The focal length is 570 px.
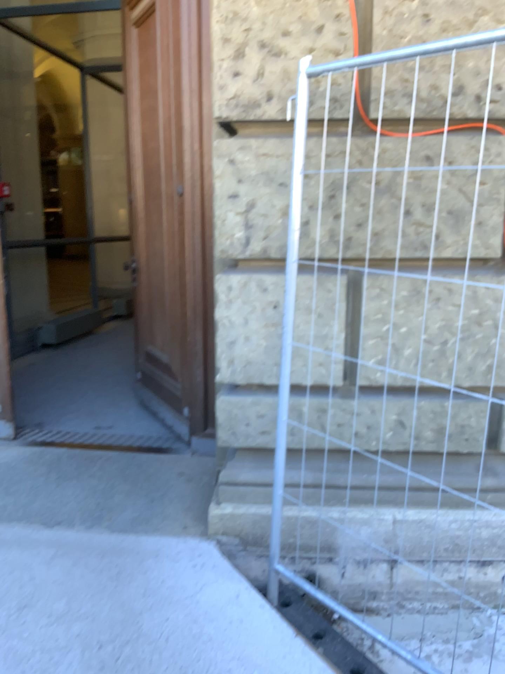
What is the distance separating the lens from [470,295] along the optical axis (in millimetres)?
2195

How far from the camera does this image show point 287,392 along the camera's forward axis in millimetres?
2227

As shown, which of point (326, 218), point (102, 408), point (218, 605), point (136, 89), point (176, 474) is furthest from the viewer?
point (102, 408)

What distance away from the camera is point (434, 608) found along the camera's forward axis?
7.63ft

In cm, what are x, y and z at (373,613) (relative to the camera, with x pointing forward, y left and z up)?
(230, -49, -113)

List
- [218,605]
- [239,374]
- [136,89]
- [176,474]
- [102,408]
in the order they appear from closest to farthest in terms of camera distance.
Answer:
[218,605]
[239,374]
[176,474]
[136,89]
[102,408]

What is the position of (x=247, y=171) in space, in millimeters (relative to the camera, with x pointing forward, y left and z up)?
(2150, 24, 621)

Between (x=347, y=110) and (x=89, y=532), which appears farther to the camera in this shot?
(x=89, y=532)

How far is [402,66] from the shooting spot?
206 cm

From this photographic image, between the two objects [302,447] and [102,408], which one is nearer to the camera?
[302,447]

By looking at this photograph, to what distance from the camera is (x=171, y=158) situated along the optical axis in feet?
10.3

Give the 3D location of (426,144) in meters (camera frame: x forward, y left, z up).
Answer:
(2.09, -0.63, 0.70)

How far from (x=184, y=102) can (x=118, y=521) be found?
2081 millimetres

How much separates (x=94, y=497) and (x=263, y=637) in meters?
1.20

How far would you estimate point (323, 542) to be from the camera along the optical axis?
7.87ft

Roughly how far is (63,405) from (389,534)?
2.80 metres

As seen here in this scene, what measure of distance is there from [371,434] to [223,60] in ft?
5.11

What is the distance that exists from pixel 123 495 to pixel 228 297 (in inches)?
46.6

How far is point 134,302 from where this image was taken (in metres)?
4.02

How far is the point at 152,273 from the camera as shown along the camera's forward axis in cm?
378

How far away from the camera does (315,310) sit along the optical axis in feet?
7.41

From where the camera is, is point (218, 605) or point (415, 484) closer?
point (218, 605)

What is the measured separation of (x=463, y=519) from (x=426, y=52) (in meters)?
1.70
